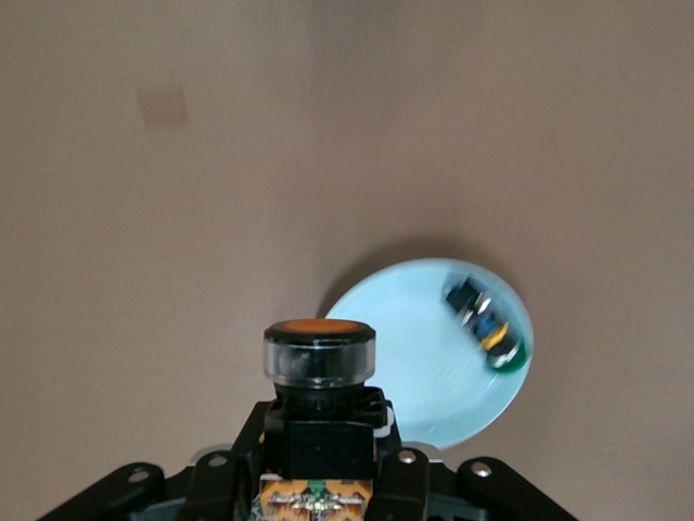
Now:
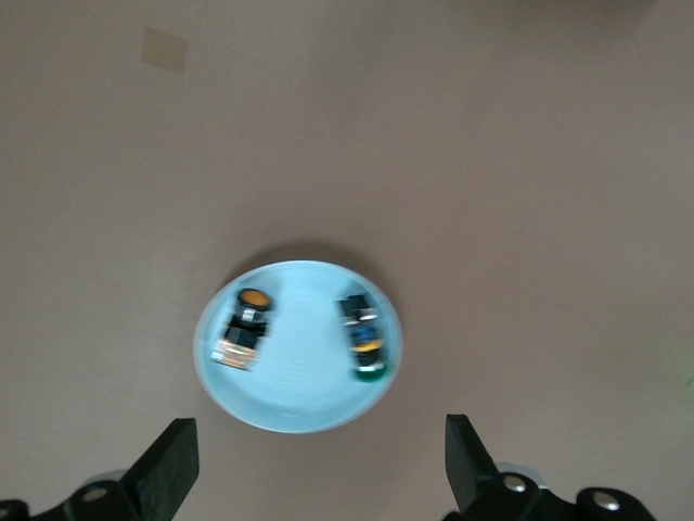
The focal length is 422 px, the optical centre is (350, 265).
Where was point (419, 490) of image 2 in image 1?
[602, 464]
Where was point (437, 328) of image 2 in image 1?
[566, 286]
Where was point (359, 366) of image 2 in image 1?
[493, 361]
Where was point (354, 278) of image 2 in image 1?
[450, 267]
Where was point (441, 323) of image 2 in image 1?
[570, 280]
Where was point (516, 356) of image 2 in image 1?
[676, 285]
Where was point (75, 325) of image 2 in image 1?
[191, 408]
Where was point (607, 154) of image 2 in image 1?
out of view
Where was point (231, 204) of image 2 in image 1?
[292, 237]
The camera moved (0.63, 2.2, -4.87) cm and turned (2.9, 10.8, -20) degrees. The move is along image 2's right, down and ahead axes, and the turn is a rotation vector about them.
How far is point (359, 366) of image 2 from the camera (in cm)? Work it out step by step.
Same point in image 1: (493, 361)
Lens distortion: small
Corrected for the turn = (493, 361) rotated by (-2.9, -10.8, 20) degrees = (368, 408)
Disparity in y = 408 - 366 = 42 px
Pixels from centre = 408 - 265 = 143 px
Depth = (focal length * move down - pixels from centre * move ahead) / disparity = (422 * 2.2 - 143 * (-4.87)) / 42 = (928.4 - (-696.41)) / 42 = 1624.81 / 42 = 38.7 cm
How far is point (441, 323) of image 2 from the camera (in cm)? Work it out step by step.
Same point in image 1: (570, 280)
Lens distortion: small
Corrected for the turn = (570, 280) rotated by (-2.9, -10.8, 20) degrees = (459, 356)
Disparity in y = 356 - 323 = 33 px
Pixels from centre = 356 - 265 = 91 px
Depth = (focal length * move down - pixels from centre * move ahead) / disparity = (422 * 2.2 - 91 * (-4.87)) / 33 = (928.4 - (-443.17)) / 33 = 1371.57 / 33 = 41.6 cm
